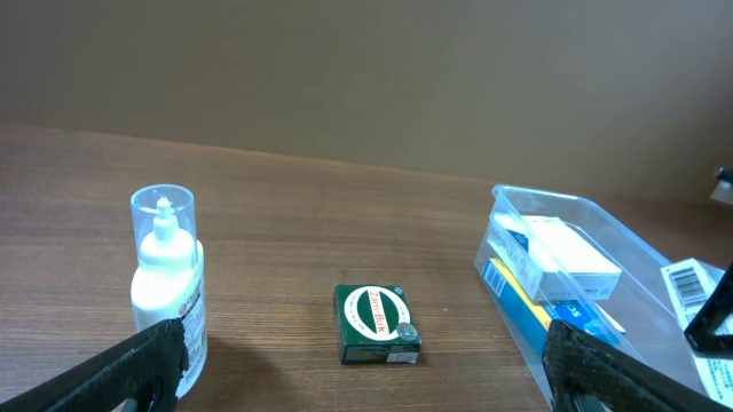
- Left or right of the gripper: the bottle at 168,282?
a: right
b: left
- b: left
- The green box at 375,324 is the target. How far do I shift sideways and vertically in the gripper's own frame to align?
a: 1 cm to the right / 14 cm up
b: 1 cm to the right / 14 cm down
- b: 1 cm to the right / 14 cm down
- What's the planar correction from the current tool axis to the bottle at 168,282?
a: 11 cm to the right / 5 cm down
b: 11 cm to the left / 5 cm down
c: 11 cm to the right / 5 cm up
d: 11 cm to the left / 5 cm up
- b: 11 cm to the left / 5 cm down
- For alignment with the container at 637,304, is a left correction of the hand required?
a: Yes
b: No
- b: No
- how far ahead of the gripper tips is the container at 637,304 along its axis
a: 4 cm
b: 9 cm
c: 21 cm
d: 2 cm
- c: 21 cm
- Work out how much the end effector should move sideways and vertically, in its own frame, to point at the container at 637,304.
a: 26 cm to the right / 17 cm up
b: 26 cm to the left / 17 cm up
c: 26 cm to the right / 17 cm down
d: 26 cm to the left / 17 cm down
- c: 26 cm to the right / 17 cm down
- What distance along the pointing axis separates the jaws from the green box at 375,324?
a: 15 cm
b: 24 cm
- a: 15 cm
